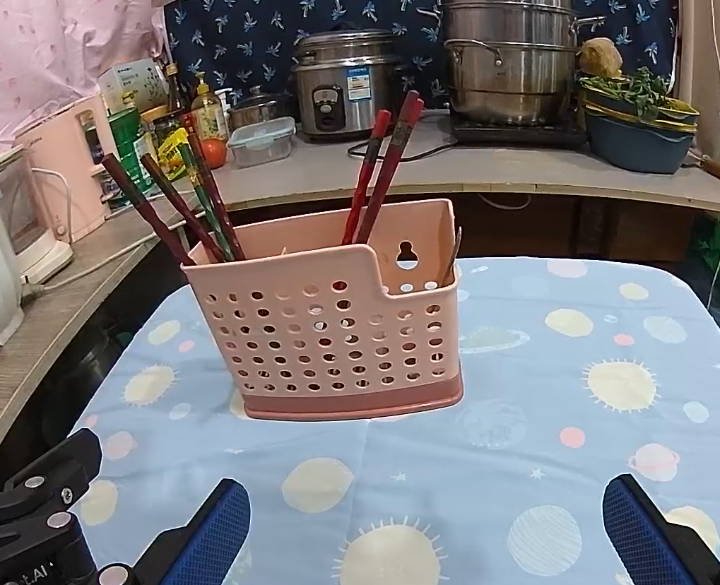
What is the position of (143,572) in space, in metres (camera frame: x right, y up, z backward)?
(-0.046, -0.053, -0.067)

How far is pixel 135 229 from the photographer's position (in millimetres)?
650

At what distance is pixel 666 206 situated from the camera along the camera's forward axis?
69.7 cm

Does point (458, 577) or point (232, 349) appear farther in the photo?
point (232, 349)

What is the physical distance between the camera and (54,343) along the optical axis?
0.41 meters

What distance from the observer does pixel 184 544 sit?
7.7cm

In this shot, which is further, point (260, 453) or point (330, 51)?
point (330, 51)

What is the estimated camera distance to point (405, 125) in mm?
278

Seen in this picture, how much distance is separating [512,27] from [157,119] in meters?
0.84

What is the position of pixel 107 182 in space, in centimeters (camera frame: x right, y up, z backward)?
(-51.5, 23.9, -76.7)

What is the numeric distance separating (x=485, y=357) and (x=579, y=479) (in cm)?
14.3

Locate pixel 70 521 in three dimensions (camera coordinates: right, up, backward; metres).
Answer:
(-0.075, -0.051, -0.080)

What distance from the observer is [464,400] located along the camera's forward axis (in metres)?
0.33

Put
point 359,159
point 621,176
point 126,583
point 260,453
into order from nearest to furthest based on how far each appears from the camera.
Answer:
point 126,583 < point 260,453 < point 621,176 < point 359,159

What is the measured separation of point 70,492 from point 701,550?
17.2 centimetres

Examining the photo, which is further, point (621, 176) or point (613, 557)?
point (621, 176)

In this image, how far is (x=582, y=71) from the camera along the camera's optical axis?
81.5 cm

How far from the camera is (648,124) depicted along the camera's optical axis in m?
0.61

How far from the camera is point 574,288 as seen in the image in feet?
1.44

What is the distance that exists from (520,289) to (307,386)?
255 millimetres

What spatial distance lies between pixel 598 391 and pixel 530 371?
61 millimetres

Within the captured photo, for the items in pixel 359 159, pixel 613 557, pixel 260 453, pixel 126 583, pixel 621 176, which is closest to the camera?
pixel 126 583

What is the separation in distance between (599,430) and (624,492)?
230mm
